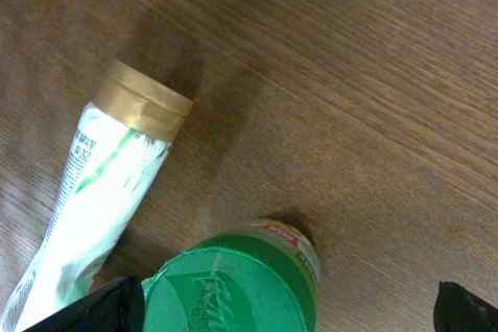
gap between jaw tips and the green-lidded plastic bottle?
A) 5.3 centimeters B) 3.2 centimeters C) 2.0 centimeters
C) 2.0 centimeters

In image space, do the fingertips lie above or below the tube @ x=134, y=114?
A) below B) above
A) below

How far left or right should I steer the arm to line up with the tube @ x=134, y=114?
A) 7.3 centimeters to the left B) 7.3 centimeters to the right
A) 7.3 centimeters to the left

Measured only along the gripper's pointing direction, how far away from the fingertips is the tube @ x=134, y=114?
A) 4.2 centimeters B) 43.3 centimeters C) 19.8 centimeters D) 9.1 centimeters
D) 9.1 centimeters

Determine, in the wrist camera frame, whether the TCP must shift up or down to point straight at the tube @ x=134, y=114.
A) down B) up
B) up

